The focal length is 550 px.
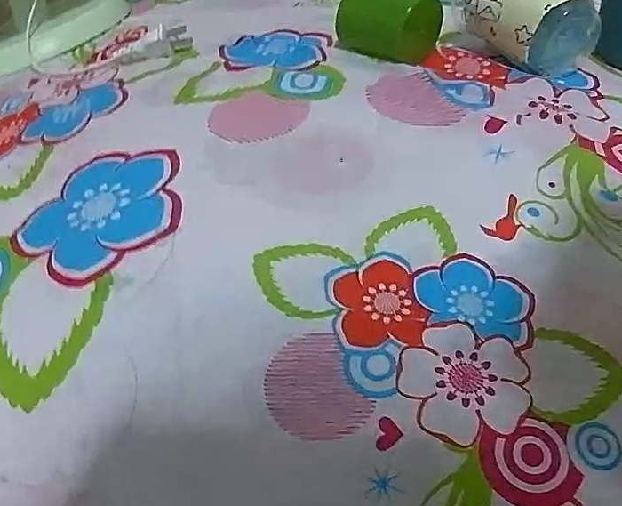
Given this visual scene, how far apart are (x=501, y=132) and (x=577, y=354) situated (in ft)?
0.45

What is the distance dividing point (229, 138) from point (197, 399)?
0.486ft

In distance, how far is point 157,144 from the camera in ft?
0.89

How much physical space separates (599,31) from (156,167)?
278 millimetres

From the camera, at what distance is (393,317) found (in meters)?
0.17

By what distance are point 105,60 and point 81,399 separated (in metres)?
0.30

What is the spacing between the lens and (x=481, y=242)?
198 millimetres

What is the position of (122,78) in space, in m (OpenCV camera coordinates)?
(-0.131, -0.123, 0.348)

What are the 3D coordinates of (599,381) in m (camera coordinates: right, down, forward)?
(0.089, 0.038, 0.148)

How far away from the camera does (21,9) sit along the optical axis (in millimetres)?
426

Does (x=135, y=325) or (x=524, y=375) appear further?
(x=135, y=325)

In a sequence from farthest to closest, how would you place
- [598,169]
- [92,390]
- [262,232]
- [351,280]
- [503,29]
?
[503,29] > [598,169] > [262,232] > [351,280] > [92,390]

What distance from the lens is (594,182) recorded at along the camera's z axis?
0.734ft

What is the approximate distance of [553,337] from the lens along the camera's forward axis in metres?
0.16

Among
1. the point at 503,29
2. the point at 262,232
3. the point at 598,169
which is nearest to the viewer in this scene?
the point at 262,232

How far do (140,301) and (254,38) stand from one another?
24.6cm

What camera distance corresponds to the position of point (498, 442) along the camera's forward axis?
0.452ft

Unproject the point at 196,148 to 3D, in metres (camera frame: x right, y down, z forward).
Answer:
(-0.056, -0.052, 0.262)

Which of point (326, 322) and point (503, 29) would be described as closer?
point (326, 322)

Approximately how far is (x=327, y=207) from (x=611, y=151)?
5.86 inches

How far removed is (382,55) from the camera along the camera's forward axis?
1.034 ft

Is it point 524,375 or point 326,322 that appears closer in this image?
point 524,375

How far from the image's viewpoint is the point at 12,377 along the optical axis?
0.561ft
